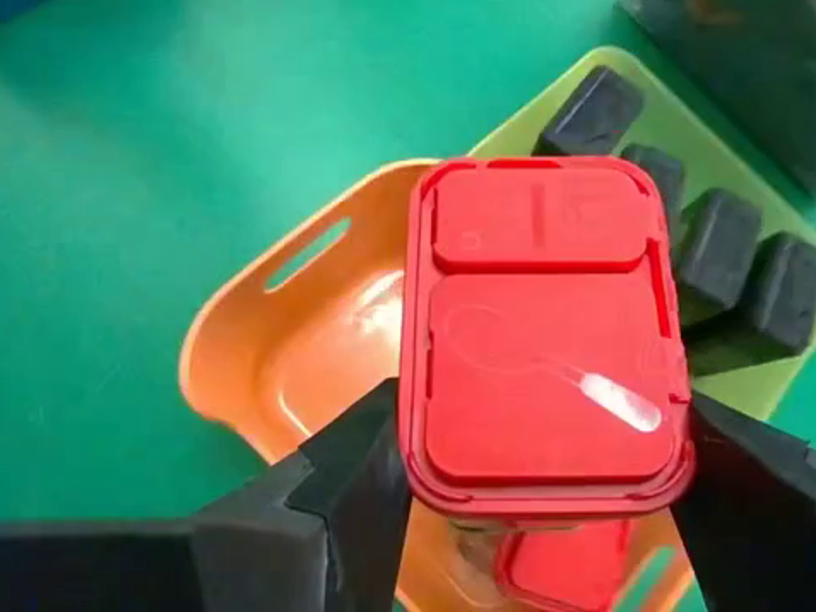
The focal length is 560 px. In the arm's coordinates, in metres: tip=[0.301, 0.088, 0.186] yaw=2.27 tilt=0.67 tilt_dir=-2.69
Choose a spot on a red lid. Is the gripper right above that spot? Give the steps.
Red lid: at (544, 330)
Going straight down, the gripper lands at: (536, 400)
Error right in the picture ≈ -0.005 m
Error up in the picture ≈ 0.008 m
Picture right, in the arm's axes = (cos(yaw), sin(yaw)) = (cos(2.27), sin(2.27)) = (-0.644, 0.765)
Picture up, in the arm's axes = (-sin(yaw), cos(yaw)) = (-0.765, -0.644)
Move = error right * picture right + error up * picture up = -0.005 * (-0.644, 0.765) + 0.008 * (-0.765, -0.644) = (-0.003, -0.009) m
Target = tip + move = (0.301, 0.088) + (-0.003, -0.009) = (0.298, 0.079) m
Distance to move = sqrt((-0.003)^2 + (-0.009)^2) = 0.009 m
Lined up (within 0.02 m)? 0.009 < 0.02, so yes
